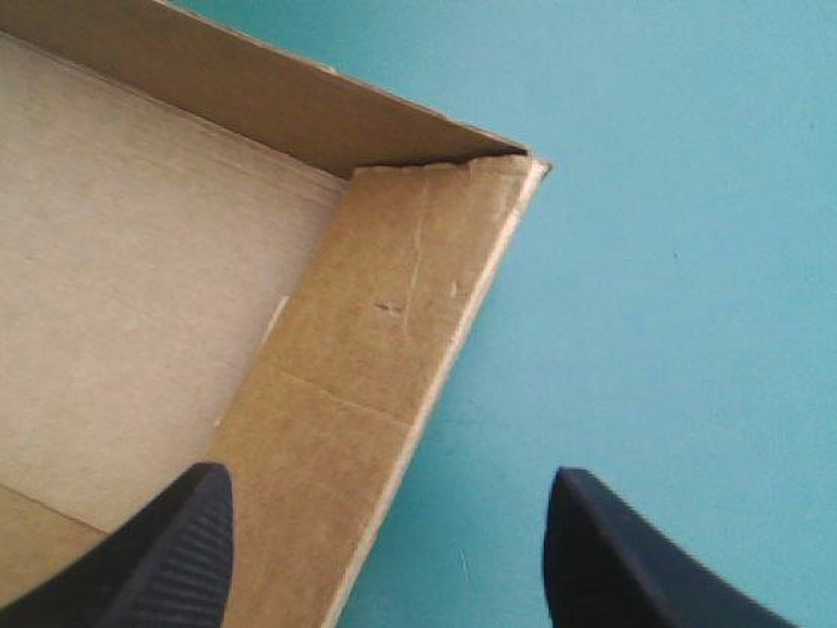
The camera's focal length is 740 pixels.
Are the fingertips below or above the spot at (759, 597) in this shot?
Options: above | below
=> above
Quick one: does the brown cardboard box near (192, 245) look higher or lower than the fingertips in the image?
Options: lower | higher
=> higher
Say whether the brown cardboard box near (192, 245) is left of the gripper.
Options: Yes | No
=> Yes
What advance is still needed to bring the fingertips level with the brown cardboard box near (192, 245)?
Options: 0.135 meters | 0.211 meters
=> 0.211 meters
